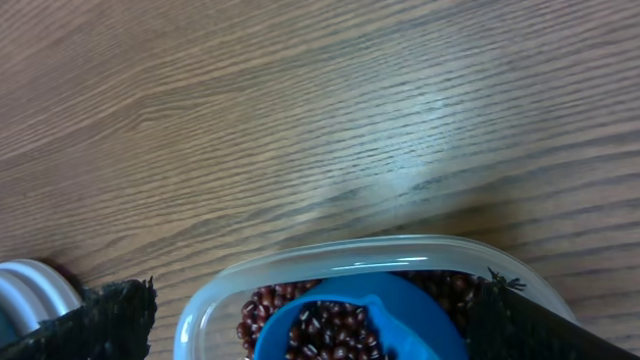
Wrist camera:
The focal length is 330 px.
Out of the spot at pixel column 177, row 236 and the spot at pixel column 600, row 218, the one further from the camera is the spot at pixel column 177, row 236.
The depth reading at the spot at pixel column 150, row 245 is 0.248 meters.
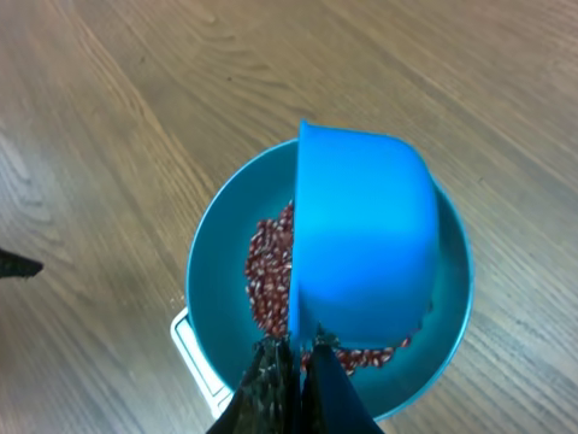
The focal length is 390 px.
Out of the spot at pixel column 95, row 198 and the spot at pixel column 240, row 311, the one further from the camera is the spot at pixel column 95, row 198.
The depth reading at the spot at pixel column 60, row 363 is 0.381 meters.
